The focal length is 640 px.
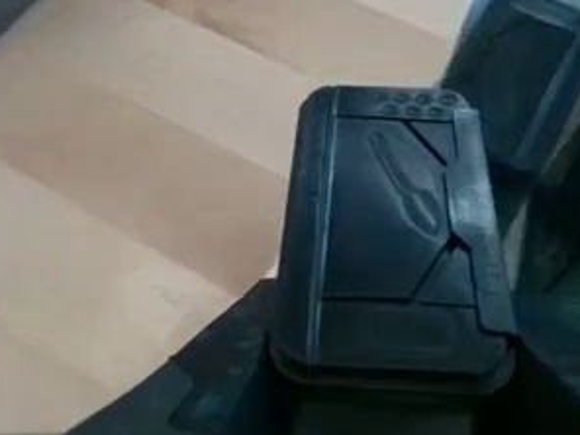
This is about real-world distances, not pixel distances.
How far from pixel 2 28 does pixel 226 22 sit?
94mm

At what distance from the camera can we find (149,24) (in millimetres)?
282

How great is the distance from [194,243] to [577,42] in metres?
0.143

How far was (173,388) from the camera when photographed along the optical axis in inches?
2.64

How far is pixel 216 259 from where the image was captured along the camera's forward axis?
0.232 m

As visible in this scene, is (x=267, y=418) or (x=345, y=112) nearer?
(x=267, y=418)

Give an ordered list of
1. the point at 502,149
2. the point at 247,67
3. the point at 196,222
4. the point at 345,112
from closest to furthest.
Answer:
the point at 345,112
the point at 502,149
the point at 196,222
the point at 247,67

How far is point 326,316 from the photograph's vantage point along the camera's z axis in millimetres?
78

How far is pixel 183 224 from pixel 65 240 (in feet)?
0.140

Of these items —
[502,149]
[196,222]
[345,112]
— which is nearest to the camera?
[345,112]

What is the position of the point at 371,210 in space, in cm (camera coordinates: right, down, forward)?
(1.1, -0.1, 8.7)

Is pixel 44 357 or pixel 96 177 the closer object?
pixel 44 357

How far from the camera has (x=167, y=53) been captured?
27.4 cm

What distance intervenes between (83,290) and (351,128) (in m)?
0.160

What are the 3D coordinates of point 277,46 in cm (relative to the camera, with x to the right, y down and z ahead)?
(-0.5, -7.5, 27.6)

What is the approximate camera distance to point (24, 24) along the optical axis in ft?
0.924

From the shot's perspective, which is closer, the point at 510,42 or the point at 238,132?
the point at 510,42

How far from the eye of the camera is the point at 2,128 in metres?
0.259

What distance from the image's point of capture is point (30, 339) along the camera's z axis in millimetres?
220

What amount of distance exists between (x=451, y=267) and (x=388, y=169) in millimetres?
18

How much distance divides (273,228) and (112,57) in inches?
4.20

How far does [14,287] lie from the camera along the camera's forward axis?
22.8 centimetres

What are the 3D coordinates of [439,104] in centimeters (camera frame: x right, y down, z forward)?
(2.3, -1.8, 9.8)
